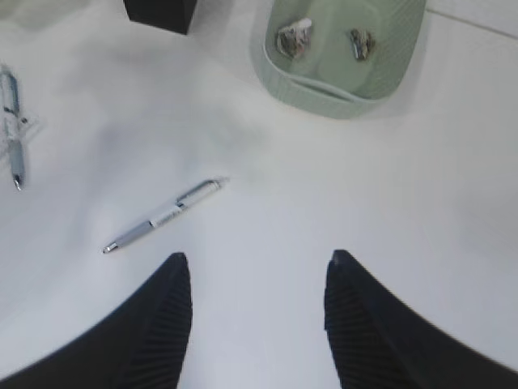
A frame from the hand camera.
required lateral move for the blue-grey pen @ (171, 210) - left
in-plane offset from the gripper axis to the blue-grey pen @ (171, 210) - left by 8.6 centimeters, down by 13.3 centimeters
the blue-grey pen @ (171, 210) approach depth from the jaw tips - 27.7 centimeters
